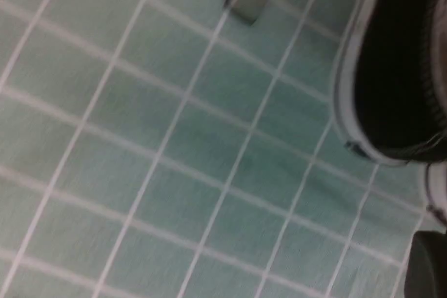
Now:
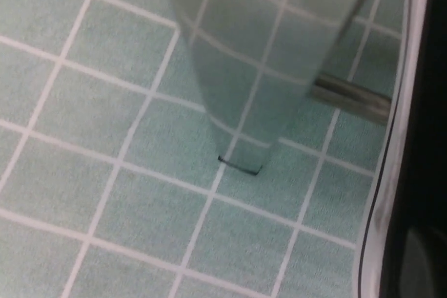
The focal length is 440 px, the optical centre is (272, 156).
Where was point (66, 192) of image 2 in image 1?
[97, 16]
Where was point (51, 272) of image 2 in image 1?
[84, 78]
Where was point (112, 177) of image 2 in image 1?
[139, 6]
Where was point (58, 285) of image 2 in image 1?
[89, 89]
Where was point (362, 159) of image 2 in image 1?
[332, 27]
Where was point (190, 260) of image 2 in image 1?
[194, 85]
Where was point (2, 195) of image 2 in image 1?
[44, 10]
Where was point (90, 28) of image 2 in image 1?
out of view
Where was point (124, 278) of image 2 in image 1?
[142, 91]
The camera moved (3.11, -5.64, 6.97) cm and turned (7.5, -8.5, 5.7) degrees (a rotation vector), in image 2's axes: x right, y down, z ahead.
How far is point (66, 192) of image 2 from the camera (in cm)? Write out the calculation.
In image 1: (97, 16)
Lens distortion: small
Without the rotation = (97, 16) rotated by (-7.5, 8.5, -5.7) degrees = (164, 96)
Parallax in x = 164 - 66 = 98 px
Pixels from centre = 164 - 272 = -108 px
Depth = (focal length * move right - pixels from centre * move ahead) / parallax = (440 * 3.11 - (-108) * 6.97) / 98 = (1368.4 - (-752.76)) / 98 = 2121.16 / 98 = 21.6 cm
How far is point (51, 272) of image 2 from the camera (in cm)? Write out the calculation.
In image 1: (84, 78)
Lens distortion: small
Without the rotation = (84, 78) rotated by (-7.5, 8.5, -5.7) degrees = (155, 153)
Parallax in y = 153 - 272 = -119 px
Pixels from centre = 153 - 156 = -3 px
Depth = (focal length * move down - pixels from centre * move ahead) / parallax = (440 * (-5.64) - (-3) * 6.97) / (-119) = (-2481.6 - (-20.91)) / (-119) = -2460.69 / (-119) = 20.7 cm
